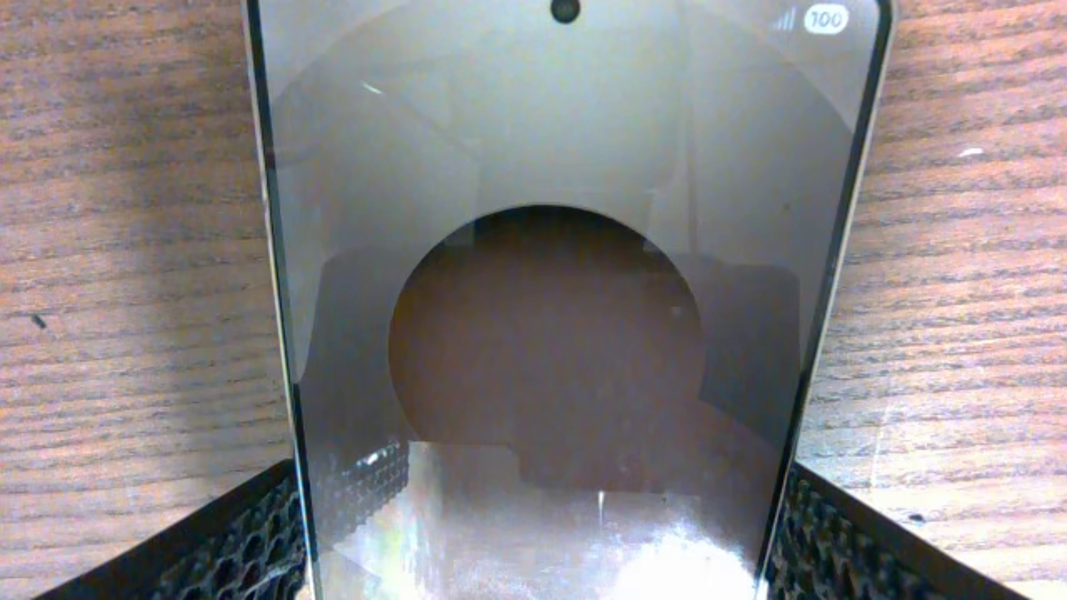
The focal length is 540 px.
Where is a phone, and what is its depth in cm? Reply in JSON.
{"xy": [561, 167], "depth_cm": 7.7}
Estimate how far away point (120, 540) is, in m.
0.10
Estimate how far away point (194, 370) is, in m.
0.09
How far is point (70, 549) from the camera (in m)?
0.10
